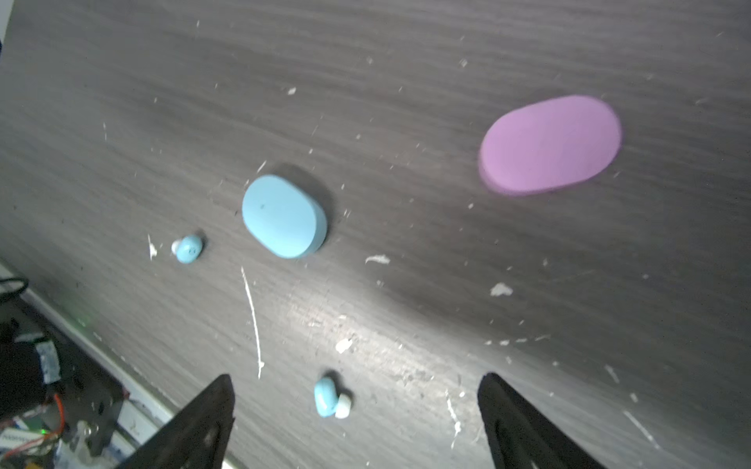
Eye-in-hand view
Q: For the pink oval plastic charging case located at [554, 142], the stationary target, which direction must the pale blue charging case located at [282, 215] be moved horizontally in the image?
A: right
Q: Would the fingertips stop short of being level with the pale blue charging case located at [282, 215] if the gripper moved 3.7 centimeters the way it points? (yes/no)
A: Yes
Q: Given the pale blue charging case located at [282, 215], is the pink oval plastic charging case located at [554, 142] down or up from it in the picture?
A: up
